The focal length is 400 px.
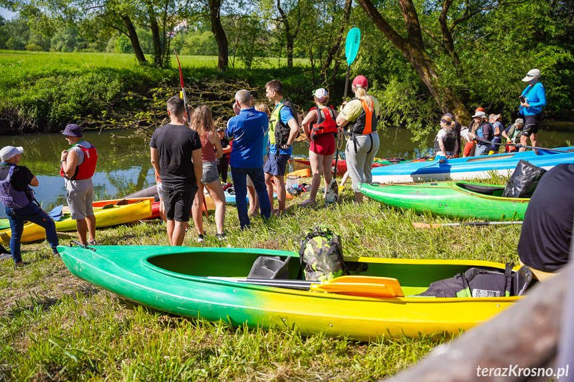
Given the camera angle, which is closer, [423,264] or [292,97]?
[423,264]

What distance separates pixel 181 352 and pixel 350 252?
1919 millimetres

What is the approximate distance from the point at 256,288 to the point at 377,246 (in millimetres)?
1665

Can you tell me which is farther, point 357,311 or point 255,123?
point 255,123

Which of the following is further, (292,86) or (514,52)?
(292,86)

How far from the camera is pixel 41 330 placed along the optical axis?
314 cm

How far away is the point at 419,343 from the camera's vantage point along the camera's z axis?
2.54 meters

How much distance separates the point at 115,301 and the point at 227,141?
4.82m

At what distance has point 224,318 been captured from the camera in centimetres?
288

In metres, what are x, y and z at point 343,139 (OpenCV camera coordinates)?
(2.56, -2.32, 18.06)

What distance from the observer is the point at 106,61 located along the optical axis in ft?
78.8

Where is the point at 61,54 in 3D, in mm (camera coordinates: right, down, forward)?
(-15164, -9215, 26781)

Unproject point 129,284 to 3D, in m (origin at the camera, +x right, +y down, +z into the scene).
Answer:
(-1.26, 0.75, 3.18)

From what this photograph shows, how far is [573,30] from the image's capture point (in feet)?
70.5

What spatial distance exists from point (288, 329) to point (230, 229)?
2.83 metres

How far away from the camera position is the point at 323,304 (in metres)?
2.72

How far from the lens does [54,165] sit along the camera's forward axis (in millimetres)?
13664

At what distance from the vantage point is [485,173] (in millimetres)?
6688

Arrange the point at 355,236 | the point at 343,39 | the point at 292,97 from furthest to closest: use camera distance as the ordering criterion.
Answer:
the point at 292,97, the point at 343,39, the point at 355,236

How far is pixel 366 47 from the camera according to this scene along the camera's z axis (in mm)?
15312

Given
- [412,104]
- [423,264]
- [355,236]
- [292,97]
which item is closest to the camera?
[423,264]

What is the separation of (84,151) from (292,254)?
3.34 meters

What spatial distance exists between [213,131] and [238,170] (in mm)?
577
